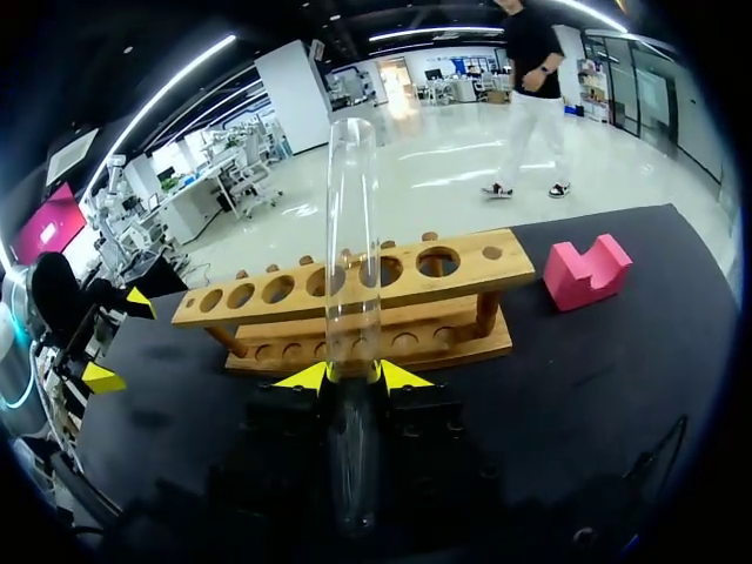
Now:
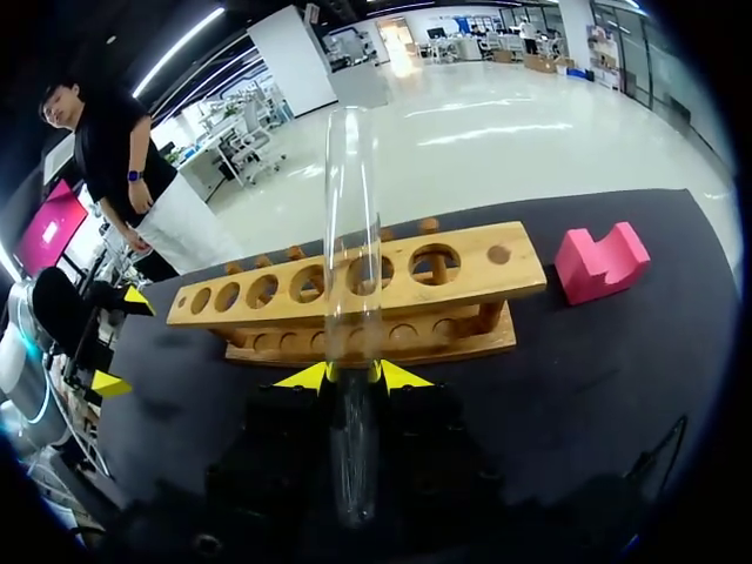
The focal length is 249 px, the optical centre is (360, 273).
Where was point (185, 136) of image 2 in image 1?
[185, 163]
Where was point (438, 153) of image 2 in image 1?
[432, 194]
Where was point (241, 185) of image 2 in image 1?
[237, 217]
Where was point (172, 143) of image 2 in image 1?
[172, 169]
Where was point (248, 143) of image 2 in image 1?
[247, 176]
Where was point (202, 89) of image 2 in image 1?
[206, 117]
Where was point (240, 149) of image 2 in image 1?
[239, 182]
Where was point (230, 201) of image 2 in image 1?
[225, 233]
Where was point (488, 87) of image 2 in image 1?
[481, 128]
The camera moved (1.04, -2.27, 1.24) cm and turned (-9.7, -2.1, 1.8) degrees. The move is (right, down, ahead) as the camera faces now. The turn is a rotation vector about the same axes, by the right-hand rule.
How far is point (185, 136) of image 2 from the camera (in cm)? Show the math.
Match in image 1: (185, 163)
Lens distortion: too large to triangulate
Estimated depth: about 436.6 cm
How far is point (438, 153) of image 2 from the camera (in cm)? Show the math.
Match in image 1: (432, 194)
Lens distortion: too large to triangulate
Estimated depth: about 183.3 cm
